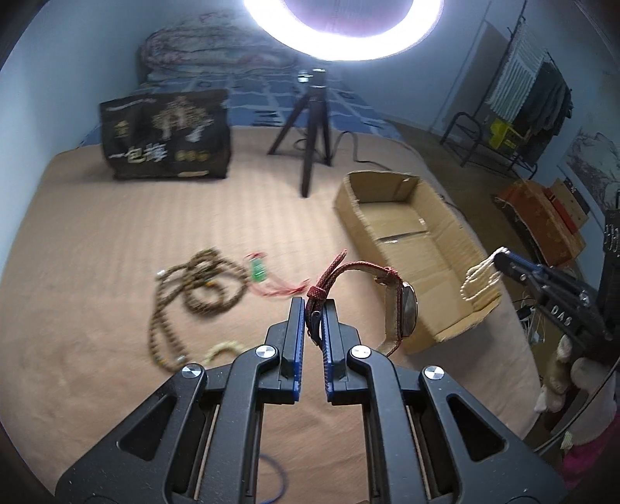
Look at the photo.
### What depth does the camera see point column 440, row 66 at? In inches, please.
approximately 50.9 in

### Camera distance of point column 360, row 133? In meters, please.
approximately 0.589 m

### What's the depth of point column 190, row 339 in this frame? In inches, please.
approximately 8.3 in

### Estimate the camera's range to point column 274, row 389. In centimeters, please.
approximately 6.2 cm

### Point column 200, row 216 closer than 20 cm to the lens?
no

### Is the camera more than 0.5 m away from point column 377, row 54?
no

